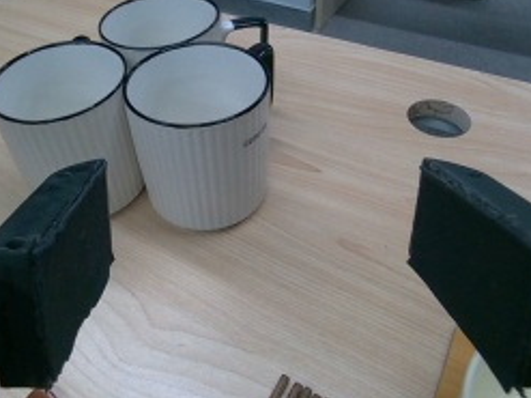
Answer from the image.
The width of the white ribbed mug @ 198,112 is 8 centimetres.
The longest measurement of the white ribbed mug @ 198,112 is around 12 centimetres.
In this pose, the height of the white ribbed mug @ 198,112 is 10 centimetres.
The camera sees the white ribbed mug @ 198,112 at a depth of 32 centimetres.
